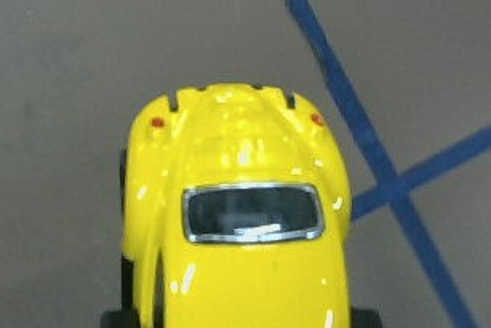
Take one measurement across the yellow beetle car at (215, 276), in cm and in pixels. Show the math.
Physical span ~ 5.0 cm
Opposite edges: (125, 276), (346, 276)
Apparent span = 346 - 125 = 221 px
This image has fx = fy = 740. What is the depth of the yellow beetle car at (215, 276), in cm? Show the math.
Depth = focal length * physical span / apparent span = 740 * 5.0 / 221 = 16.7 cm
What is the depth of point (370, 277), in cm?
33.2
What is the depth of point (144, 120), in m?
0.181
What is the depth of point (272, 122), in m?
0.173
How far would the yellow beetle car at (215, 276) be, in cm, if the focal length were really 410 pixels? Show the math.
Depth = focal length * physical span / apparent span = 410 * 5.0 / 221 = 9.3 cm
